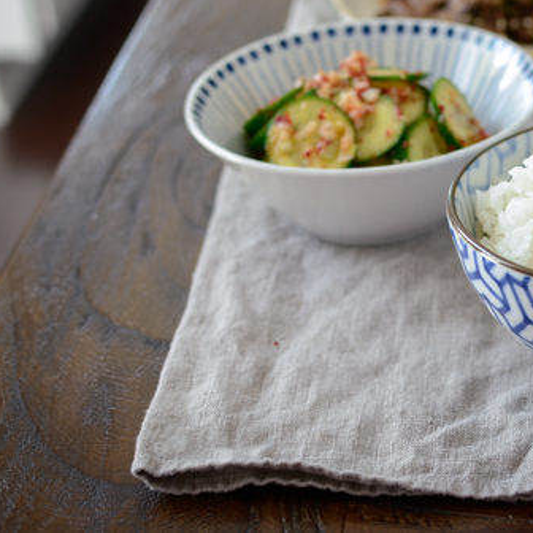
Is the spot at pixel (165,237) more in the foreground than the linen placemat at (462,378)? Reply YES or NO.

NO

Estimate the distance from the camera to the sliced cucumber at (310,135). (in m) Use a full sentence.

The range from the camera to the sliced cucumber at (310,135) is 0.518m.

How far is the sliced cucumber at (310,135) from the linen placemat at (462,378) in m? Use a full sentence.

The sliced cucumber at (310,135) and the linen placemat at (462,378) sit about 0.110m from each other.

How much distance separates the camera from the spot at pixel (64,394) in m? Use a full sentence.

The distance from the camera to the spot at pixel (64,394) comes out to 0.466m.

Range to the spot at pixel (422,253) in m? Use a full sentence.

The spot at pixel (422,253) appears at a camera distance of 0.528m.

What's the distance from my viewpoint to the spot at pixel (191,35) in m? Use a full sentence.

In camera coordinates, the spot at pixel (191,35) has a depth of 0.711m.

